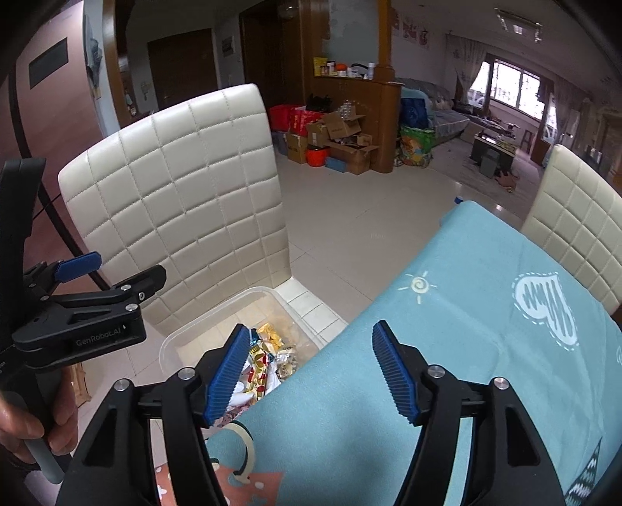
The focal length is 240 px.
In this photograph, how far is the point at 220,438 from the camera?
0.165 metres

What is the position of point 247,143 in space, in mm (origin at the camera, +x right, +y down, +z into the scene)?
(-113, -217, 379)

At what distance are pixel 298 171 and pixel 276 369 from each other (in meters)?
1.995

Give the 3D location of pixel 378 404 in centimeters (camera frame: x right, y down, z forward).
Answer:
(6.0, 12.5, 18.2)

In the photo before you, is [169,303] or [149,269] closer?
[149,269]

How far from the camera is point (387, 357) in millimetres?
93

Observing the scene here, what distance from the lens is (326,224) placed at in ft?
5.148

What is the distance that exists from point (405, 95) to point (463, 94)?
3.582 metres

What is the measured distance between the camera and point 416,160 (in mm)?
2143

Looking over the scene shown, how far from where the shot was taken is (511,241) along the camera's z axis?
0.316 m

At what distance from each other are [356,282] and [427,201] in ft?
3.553

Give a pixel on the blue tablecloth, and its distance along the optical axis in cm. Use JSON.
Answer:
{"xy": [466, 311], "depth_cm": 23.7}

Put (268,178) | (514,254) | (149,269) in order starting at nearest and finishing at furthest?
(149,269) < (514,254) < (268,178)

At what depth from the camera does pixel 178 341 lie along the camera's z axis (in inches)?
15.96

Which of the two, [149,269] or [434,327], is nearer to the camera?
[149,269]

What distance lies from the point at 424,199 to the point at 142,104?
12.752ft

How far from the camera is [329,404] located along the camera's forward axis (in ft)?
0.609

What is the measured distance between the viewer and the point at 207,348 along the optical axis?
538 millimetres

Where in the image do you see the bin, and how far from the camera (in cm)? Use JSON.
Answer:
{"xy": [171, 342], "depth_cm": 38.8}

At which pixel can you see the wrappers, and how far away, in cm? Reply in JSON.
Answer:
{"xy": [268, 342], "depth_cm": 48.6}
